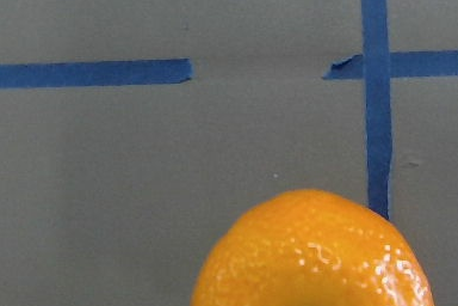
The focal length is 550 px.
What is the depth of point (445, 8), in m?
0.214
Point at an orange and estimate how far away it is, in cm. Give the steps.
Position in the image: (313, 277)
Endpoints: (199, 276), (425, 276)
Span in pixels = 425 - 199 = 226 px
Physical span ≈ 6.6 cm
Depth = focal length * physical span / span in pixels = 550 * 6.6 / 226 = 16.1 cm
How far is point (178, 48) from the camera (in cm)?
22.2
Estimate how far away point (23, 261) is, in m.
0.212
